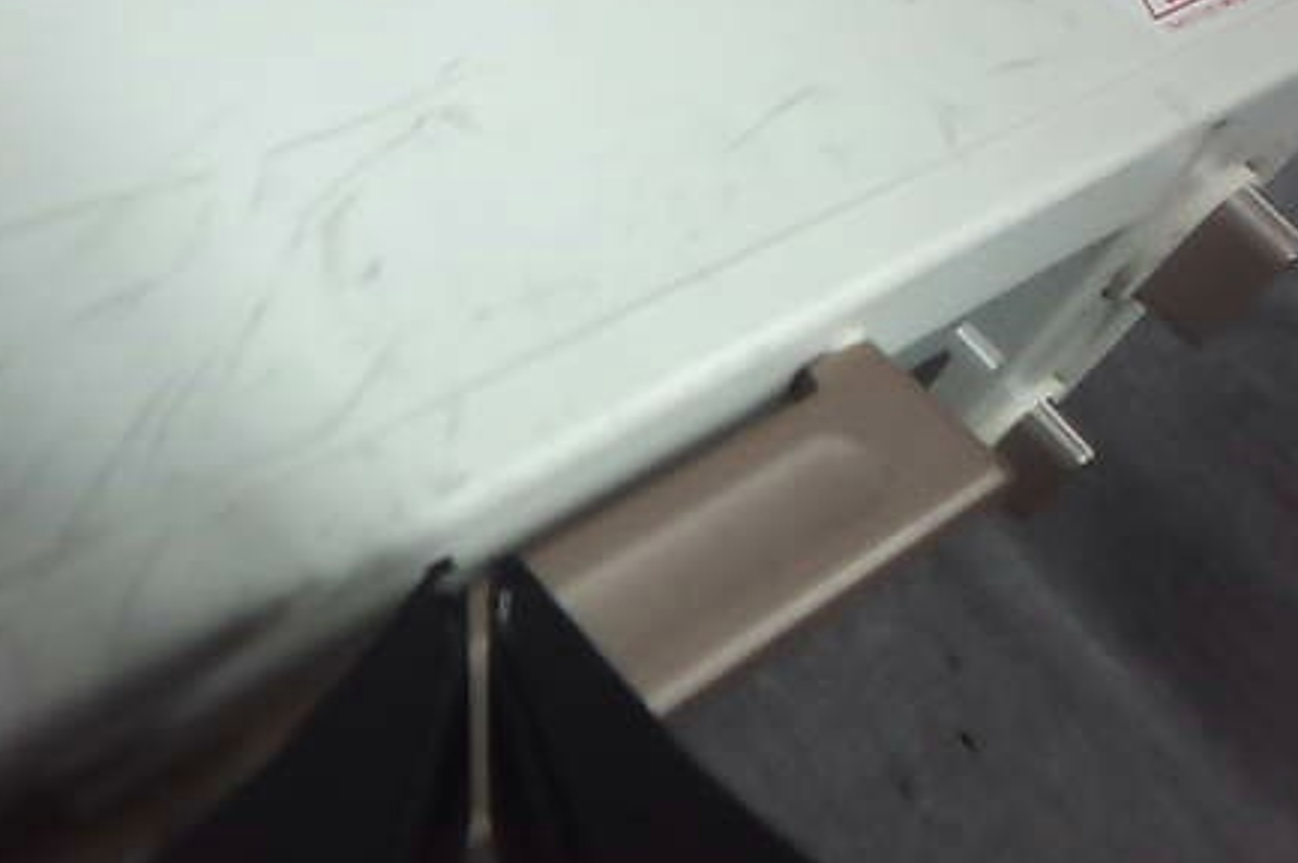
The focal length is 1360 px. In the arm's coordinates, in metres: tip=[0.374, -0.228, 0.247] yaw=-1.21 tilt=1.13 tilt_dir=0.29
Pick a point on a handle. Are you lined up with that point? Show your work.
Handle: at (771, 543)
Spot straight below the gripper: (466, 600)
Offset right in the picture ≈ 0.040 m
Offset up in the picture ≈ 0.020 m
Picture right, in the arm's axes = (cos(yaw), sin(yaw)) = (cos(-1.21), sin(-1.21)) = (0.353, -0.936)
Picture up, in the arm's axes = (-sin(yaw), cos(yaw)) = (0.936, 0.353)
Move = offset right × picture right + offset up × picture up = 0.040 × (0.353, -0.936) + 0.020 × (0.936, 0.353) = (0.033, -0.030) m
Target = tip + move = (0.374, -0.228) + (0.033, -0.030) = (0.407, -0.258) m
Distance to move = √(0.033² + (-0.030)²) = 0.045 m
Lined up (within 0.02 m)? 0.045 ≥ 0.02, so no
